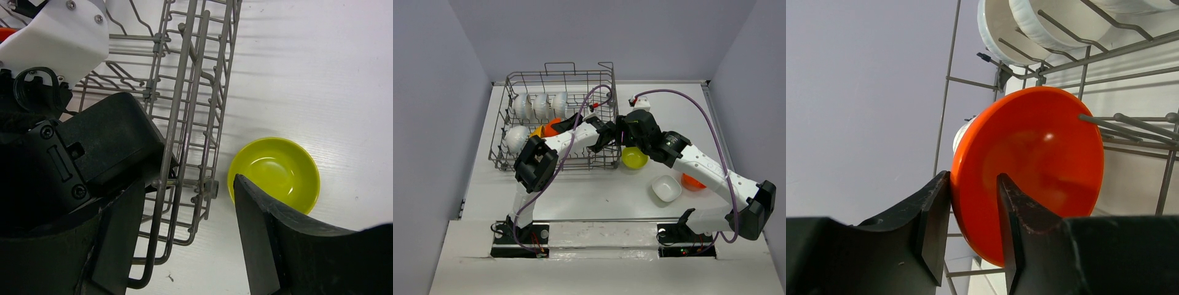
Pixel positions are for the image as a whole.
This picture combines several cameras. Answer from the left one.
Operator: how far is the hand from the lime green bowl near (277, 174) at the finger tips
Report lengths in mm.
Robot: 229 mm
